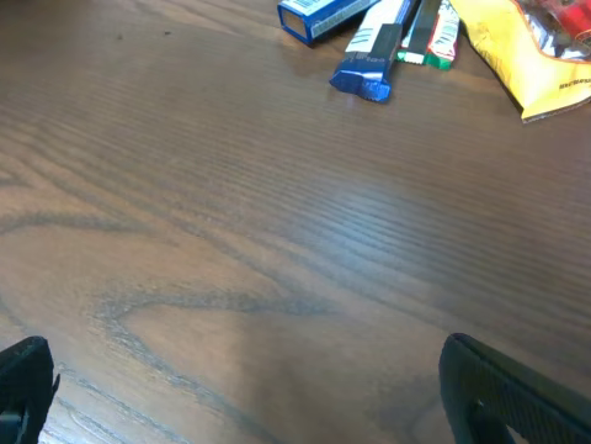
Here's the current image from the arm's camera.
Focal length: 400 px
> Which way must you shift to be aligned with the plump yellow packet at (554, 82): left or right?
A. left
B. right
B
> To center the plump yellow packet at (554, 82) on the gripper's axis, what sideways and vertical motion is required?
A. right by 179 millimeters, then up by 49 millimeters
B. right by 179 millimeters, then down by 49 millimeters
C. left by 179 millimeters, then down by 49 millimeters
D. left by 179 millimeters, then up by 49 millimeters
A
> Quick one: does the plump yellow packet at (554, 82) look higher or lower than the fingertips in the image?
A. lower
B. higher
B
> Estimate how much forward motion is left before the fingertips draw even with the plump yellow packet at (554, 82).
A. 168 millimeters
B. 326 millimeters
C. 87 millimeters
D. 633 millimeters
A
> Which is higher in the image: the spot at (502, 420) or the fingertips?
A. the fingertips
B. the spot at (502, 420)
A
